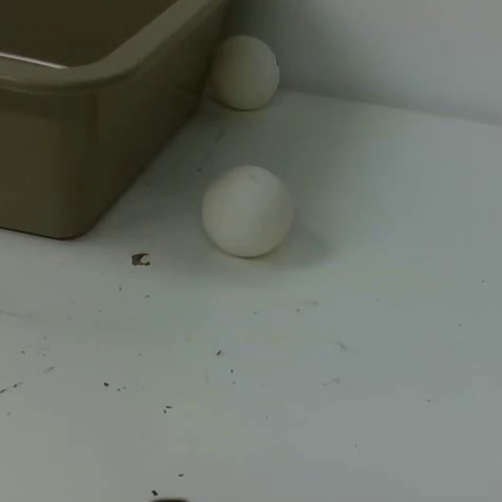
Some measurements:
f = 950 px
Input: Quick check: width of the ball @ [246, 203]? In cm, please. Just the number.
Output: 3.9
Input: How far back from the lens is the ball @ [246, 203]? In cm, please. Just the number.
Output: 41.0
